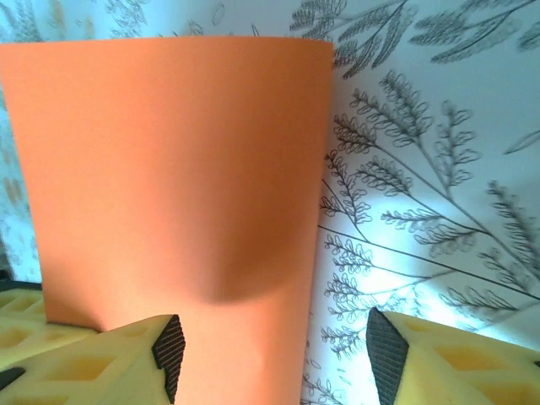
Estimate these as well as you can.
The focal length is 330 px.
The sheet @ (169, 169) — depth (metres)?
~0.092 metres
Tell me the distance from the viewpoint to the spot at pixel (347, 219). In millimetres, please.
~114 millimetres
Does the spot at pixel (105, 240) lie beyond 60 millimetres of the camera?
yes
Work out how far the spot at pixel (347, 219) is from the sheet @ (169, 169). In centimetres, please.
~6.1 centimetres
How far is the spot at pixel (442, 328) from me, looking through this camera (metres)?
~0.076 metres
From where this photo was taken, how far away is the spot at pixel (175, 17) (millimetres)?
~142 millimetres
